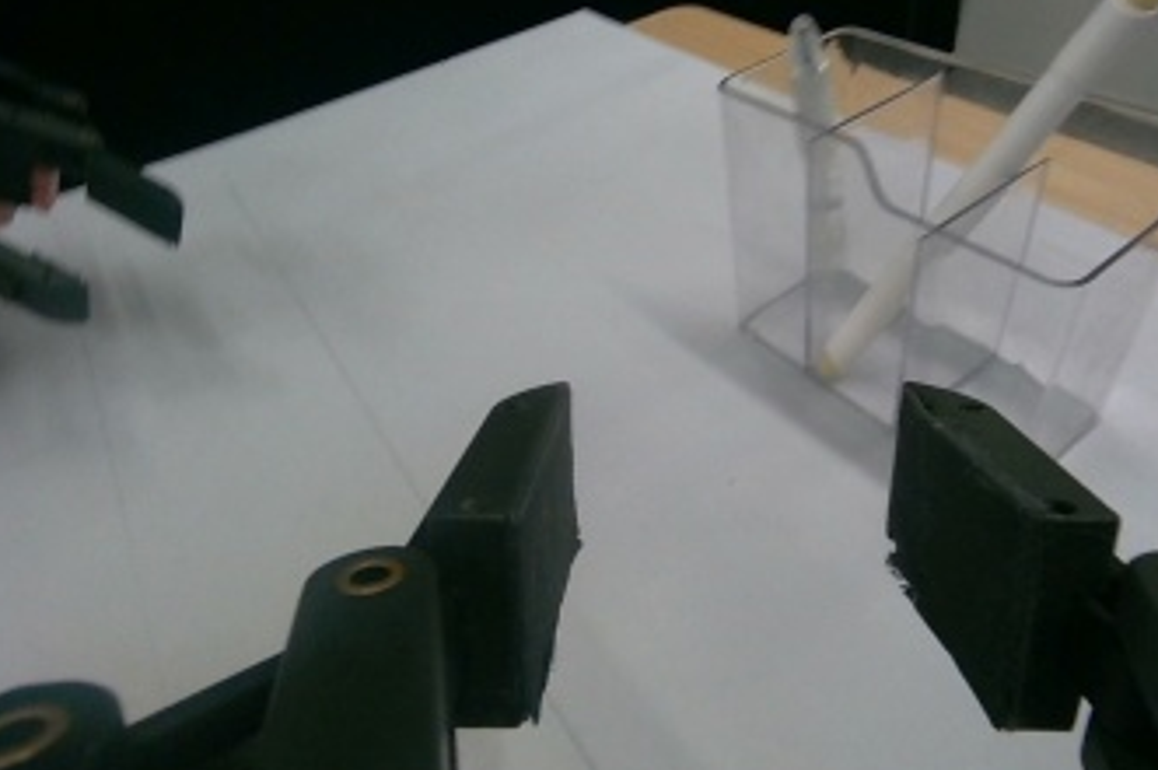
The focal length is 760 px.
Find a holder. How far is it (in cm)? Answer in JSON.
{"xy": [1016, 323], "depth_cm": 19.4}
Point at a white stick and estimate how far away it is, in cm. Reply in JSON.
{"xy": [1114, 26], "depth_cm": 19.2}
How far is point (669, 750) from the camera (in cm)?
19.7
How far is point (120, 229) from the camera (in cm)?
43.2
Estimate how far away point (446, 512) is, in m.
0.073
